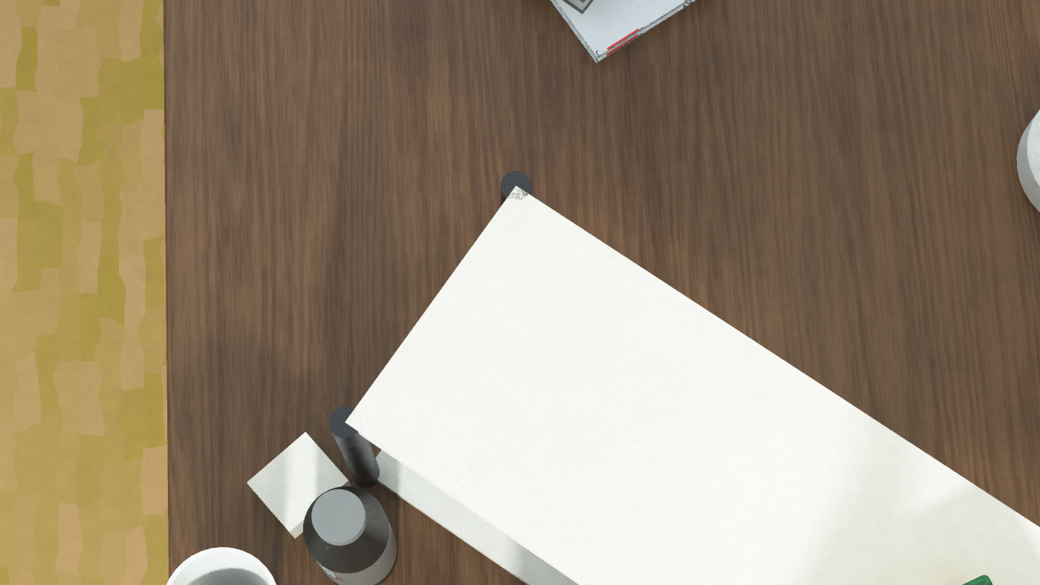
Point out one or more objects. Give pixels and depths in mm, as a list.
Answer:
- block [296,482]: 1204 mm

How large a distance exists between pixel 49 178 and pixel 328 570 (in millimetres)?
959

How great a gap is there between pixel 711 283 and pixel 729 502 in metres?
0.243

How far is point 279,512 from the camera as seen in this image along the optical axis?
47.19 inches

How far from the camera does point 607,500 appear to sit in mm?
1063

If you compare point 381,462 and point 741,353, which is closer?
point 741,353

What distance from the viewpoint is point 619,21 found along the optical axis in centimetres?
130.9

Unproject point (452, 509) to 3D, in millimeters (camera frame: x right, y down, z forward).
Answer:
(-43, 139, 1223)

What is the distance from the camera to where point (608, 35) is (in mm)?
1306

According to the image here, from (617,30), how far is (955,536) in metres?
0.437

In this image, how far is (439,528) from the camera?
1228 millimetres

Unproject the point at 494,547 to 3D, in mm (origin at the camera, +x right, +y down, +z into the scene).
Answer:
(-16, 162, 1216)

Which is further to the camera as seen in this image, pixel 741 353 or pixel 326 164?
pixel 326 164

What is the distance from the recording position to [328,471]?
120.6 centimetres

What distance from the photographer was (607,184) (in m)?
1.290

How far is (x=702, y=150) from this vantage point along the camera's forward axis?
129.7 centimetres

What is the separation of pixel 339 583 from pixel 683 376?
0.270 meters

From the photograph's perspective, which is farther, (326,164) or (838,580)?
(326,164)
